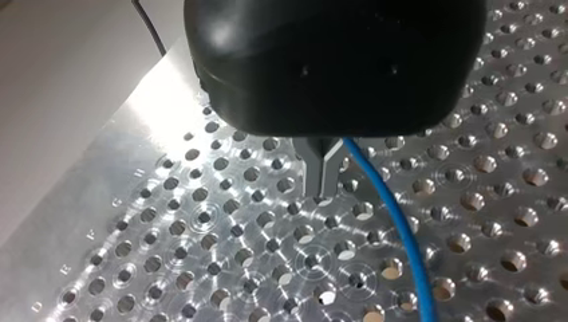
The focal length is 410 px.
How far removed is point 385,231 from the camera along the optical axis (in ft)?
0.569

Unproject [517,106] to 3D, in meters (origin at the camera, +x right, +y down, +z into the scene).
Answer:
(0.107, -0.031, 0.190)

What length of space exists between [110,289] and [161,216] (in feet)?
0.132

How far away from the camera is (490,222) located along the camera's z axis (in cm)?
16.5

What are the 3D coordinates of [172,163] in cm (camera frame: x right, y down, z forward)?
(-6.4, -0.6, 22.5)

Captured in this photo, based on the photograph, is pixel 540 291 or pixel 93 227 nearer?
pixel 540 291

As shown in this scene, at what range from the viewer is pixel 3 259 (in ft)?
0.706

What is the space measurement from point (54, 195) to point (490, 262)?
8.87 inches

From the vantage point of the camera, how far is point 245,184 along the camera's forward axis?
8.07 inches

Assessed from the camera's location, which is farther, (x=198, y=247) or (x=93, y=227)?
(x=93, y=227)

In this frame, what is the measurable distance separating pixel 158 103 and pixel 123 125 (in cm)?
2.5

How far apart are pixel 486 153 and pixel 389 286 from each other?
75 mm

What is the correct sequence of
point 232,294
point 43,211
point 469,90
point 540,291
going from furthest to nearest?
1. point 43,211
2. point 469,90
3. point 232,294
4. point 540,291

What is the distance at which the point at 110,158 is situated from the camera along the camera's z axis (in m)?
0.238

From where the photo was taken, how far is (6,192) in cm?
24.7

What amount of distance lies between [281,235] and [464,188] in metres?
0.082

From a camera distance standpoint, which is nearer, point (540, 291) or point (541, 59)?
point (540, 291)

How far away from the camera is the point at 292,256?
0.178m

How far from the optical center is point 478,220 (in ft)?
0.545

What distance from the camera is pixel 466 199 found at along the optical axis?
0.565 feet

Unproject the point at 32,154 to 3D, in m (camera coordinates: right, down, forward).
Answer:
(-0.164, -0.012, 0.262)

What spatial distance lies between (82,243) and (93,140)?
0.072 metres

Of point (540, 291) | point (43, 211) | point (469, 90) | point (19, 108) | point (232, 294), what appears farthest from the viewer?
point (19, 108)
